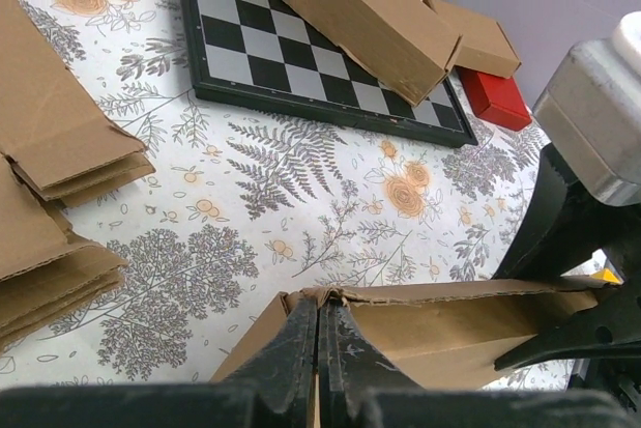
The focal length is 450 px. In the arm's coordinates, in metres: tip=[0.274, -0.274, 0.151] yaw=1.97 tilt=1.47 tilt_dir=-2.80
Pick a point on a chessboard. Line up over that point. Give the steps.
Chessboard: at (268, 67)
Going straight down, the gripper lands at: (210, 404)
Offset right in the image ≈ 0.000 m
Offset up in the image ≈ 0.275 m
Image right, in the arm's axes = (cos(yaw), sin(yaw)) = (cos(1.97), sin(1.97)) = (-0.389, 0.921)
Image up, in the arm's axes = (-sin(yaw), cos(yaw)) = (-0.921, -0.389)
Move = offset right × image right + offset up × image up = 0.000 × (-0.389, 0.921) + 0.275 × (-0.921, -0.389) = (-0.253, -0.107) m
New position = tip + move = (0.274, -0.274) + (-0.253, -0.107) = (0.021, -0.381) m
Length of the move = √((-0.253)² + (-0.107)²) = 0.275 m
Already lined up (within 0.02 m)? 0.275 ≥ 0.02, so no
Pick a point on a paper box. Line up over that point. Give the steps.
Paper box: at (390, 33)
Going straight down, the gripper lands at: (210, 404)
Offset right in the image ≈ 0.099 m
Offset up in the image ≈ 0.338 m
Image right, in the arm's axes = (cos(yaw), sin(yaw)) = (cos(1.97), sin(1.97)) = (-0.389, 0.921)
Image up, in the arm's axes = (-sin(yaw), cos(yaw)) = (-0.921, -0.389)
Move = offset right × image right + offset up × image up = 0.099 × (-0.389, 0.921) + 0.338 × (-0.921, -0.389) = (-0.350, -0.040) m
New position = tip + move = (0.274, -0.274) + (-0.350, -0.040) = (-0.076, -0.314) m
Length of the move = √((-0.350)² + (-0.040)²) = 0.352 m
Already lined up (within 0.02 m)? 0.352 ≥ 0.02, so no
